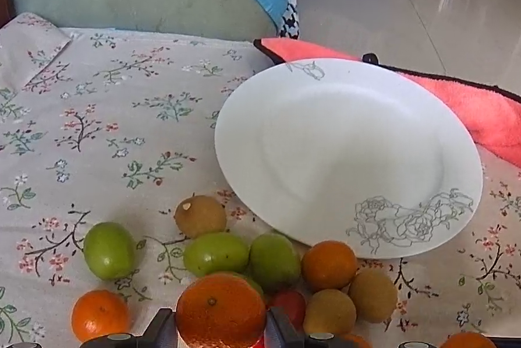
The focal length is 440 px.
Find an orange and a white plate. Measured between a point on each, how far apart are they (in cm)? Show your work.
Orange: at (218, 314), depth ≈ 14.1 cm
White plate: at (332, 148), depth ≈ 32.2 cm
Difference in the image plane ≈ 11.7 cm
Depth difference = 32.2 − 14.1 = 18.1 cm
Distance = √(difference in the image plane² + depth difference²) = √(11.7² + 18.1²) = 21.6 cm
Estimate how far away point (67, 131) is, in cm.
33.4
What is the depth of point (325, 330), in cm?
21.2
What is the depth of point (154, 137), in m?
0.334
